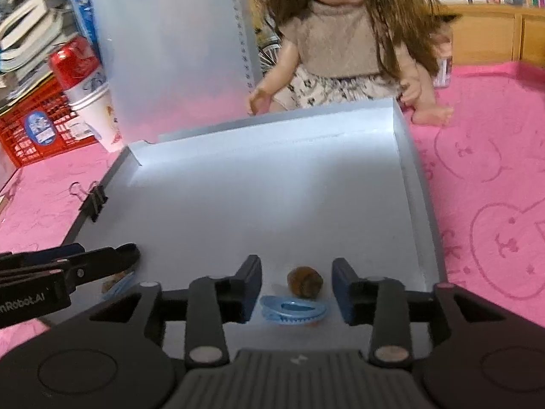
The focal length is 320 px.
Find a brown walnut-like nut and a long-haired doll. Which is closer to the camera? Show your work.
Brown walnut-like nut: pixel (304, 281), depth ≈ 18.0 cm
Long-haired doll: pixel (349, 6), depth ≈ 26.5 cm
Compare the depths: 18.0 < 26.5
Answer: brown walnut-like nut
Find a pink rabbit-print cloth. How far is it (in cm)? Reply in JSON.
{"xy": [541, 224], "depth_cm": 18.1}
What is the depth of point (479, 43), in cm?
32.7
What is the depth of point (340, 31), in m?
0.285
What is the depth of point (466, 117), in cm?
28.4
